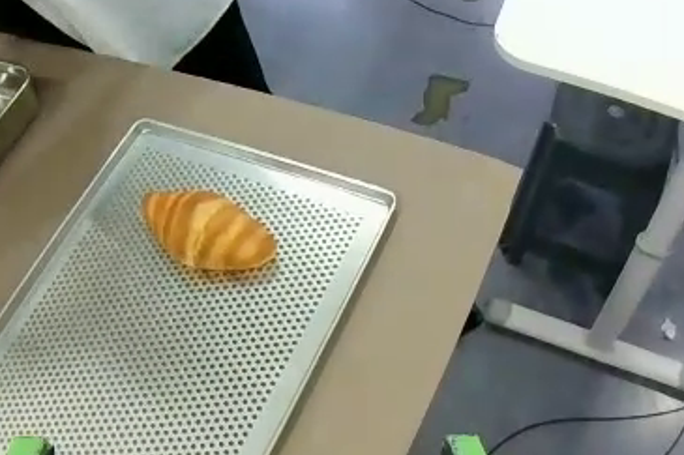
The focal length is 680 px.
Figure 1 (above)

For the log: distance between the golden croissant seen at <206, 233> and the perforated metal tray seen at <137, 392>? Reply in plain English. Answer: I'd say 15.4 centimeters.
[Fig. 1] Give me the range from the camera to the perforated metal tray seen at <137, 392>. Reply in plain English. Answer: Maybe 58.5 centimeters.
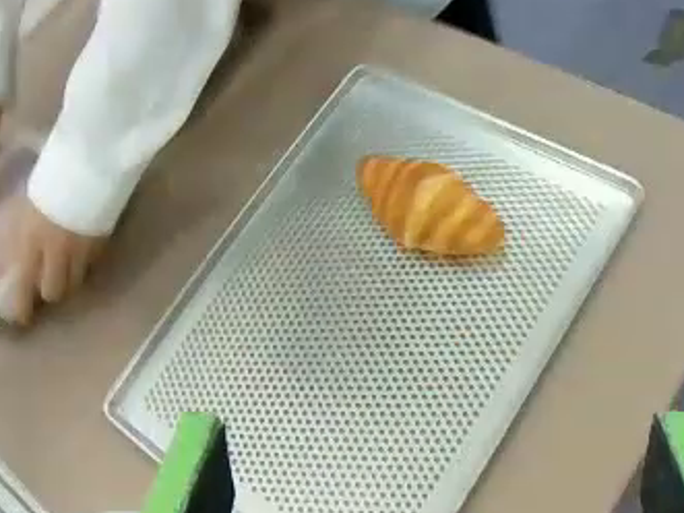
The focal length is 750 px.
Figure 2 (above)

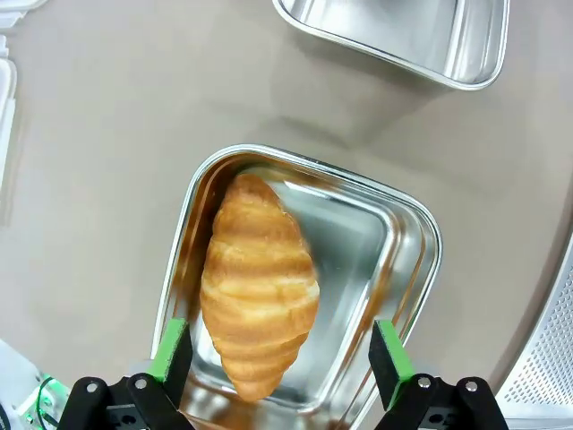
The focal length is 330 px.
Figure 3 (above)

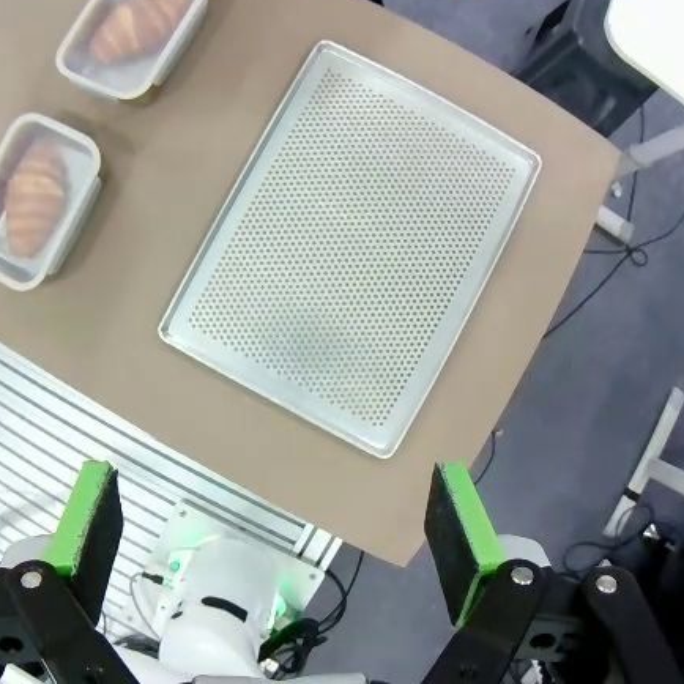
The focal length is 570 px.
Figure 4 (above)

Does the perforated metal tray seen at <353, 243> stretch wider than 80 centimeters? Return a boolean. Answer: False
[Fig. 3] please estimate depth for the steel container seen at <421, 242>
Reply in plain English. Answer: Estimated at 16.0 centimeters.
